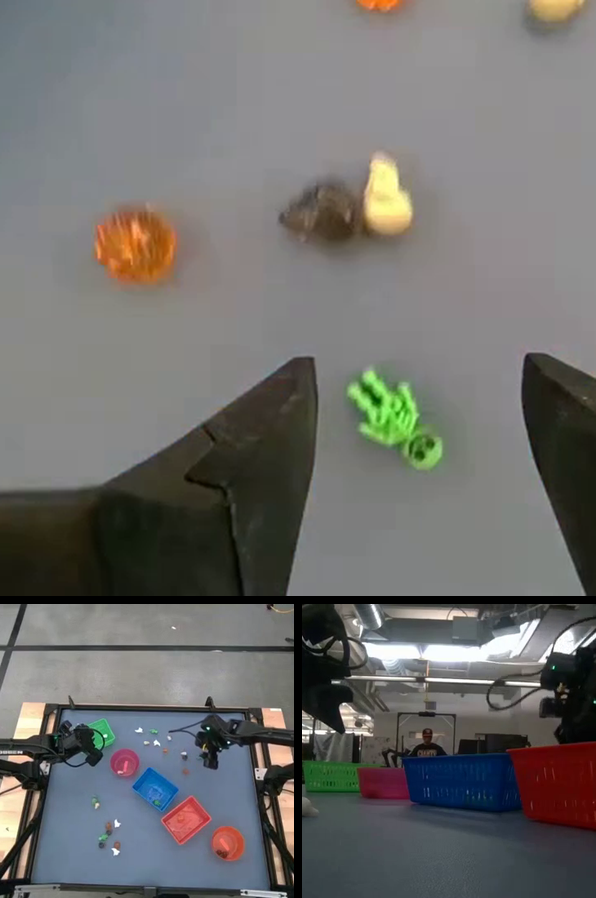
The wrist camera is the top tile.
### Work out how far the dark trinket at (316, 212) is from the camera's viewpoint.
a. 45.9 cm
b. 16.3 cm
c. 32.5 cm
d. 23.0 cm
b

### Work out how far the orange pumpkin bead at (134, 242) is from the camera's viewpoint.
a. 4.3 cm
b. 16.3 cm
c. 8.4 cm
b

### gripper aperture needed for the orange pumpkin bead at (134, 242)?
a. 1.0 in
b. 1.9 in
a

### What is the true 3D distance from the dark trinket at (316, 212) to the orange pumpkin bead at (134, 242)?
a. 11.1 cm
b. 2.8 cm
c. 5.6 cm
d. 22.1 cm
c

